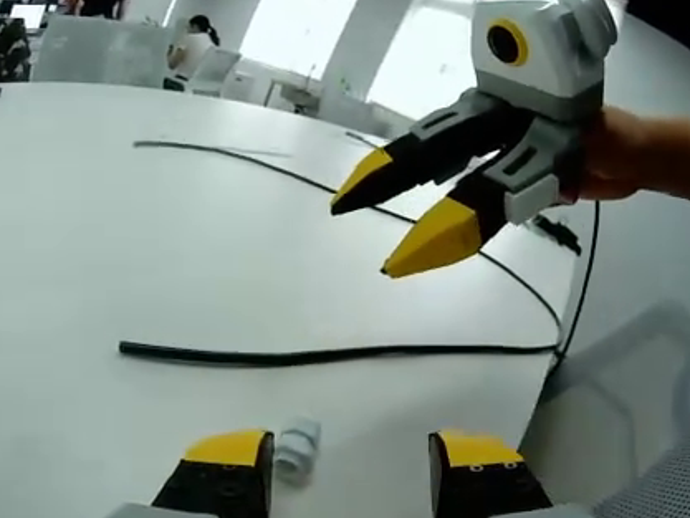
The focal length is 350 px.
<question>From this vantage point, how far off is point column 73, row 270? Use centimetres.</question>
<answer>19.1cm</answer>
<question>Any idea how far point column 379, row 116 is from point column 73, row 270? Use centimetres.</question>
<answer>310.8cm</answer>
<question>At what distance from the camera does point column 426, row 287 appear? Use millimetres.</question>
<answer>395mm</answer>
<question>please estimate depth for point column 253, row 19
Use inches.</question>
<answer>156.8in</answer>
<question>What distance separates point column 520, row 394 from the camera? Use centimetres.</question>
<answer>27.7cm</answer>
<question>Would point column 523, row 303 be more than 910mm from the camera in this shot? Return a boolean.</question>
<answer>false</answer>
